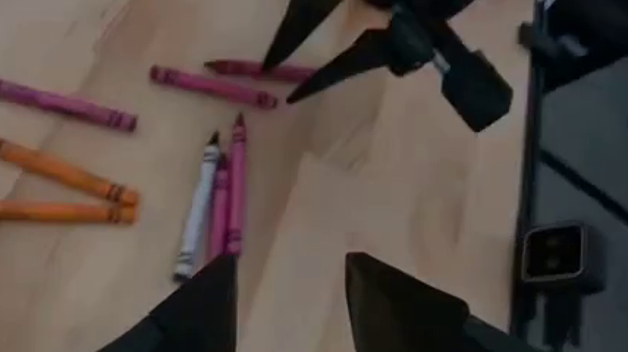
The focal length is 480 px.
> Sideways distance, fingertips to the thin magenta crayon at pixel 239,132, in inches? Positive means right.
-0.8
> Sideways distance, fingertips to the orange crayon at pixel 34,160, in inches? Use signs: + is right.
-4.7
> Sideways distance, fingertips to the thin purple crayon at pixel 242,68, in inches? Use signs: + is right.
-0.7
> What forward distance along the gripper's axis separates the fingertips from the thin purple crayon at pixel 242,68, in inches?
8.7
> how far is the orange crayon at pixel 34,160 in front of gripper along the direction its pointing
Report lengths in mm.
130
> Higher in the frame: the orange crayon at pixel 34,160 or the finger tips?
The orange crayon at pixel 34,160.
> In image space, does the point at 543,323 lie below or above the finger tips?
Below.
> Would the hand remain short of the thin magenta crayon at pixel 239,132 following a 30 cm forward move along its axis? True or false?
False.
